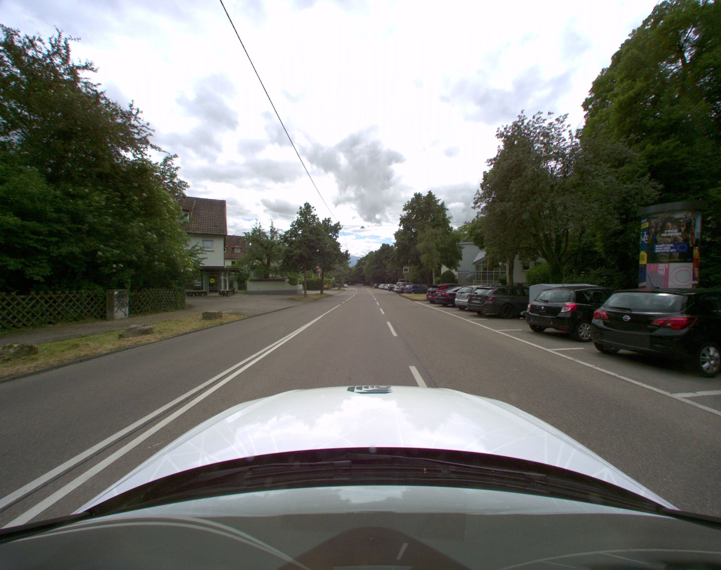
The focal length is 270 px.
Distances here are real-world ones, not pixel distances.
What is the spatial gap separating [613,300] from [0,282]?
53.8 ft

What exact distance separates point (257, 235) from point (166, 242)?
25.2 meters

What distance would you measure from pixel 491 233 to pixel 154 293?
1739 centimetres

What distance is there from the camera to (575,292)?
7.45 m

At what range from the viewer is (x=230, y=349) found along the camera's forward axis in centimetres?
670

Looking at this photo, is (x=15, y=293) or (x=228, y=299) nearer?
(x=15, y=293)

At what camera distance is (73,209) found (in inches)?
356

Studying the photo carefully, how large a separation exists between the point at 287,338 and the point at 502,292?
31.2ft

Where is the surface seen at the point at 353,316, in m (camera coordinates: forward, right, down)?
(12.94, -0.57, 1.58)

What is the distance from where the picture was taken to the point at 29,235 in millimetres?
7998

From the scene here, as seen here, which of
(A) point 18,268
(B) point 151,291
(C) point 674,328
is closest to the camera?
(C) point 674,328

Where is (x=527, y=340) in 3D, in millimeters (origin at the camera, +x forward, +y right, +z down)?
(7241, 4340, 1507)

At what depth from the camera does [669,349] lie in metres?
4.61

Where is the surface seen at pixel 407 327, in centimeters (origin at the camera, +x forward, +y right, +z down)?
(943, 149, 153)

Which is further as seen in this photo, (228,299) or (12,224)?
(228,299)

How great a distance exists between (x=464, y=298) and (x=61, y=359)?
14987 millimetres

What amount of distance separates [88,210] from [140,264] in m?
2.76

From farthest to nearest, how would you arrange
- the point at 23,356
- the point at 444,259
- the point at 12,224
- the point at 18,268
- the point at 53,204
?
the point at 444,259 > the point at 53,204 > the point at 18,268 > the point at 12,224 > the point at 23,356

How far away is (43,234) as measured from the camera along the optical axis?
8334 mm

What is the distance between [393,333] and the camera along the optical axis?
8.24 metres

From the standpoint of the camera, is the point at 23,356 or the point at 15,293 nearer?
the point at 23,356

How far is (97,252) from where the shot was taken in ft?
32.5

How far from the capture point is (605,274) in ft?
57.5
